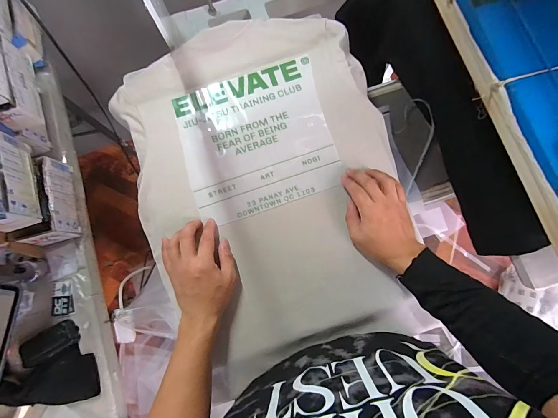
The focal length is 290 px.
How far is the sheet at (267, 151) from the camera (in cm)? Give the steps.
Edges: (186, 170), (328, 127)
Physical size ≈ 25.7 cm
Apparent size = √((328 - 186)² + (170 - 127)²) = 148 px
Distance = focal length · physical size / apparent size = 290 · 25.7 / 148 = 50.4 cm
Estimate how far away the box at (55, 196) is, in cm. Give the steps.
Edges: (60, 161), (41, 246)
Physical size ≈ 17.4 cm
Apparent size = √((60 - 41)² + (246 - 161)²) = 87 px
Distance = focal length · physical size / apparent size = 290 · 17.4 / 87 = 58.0 cm
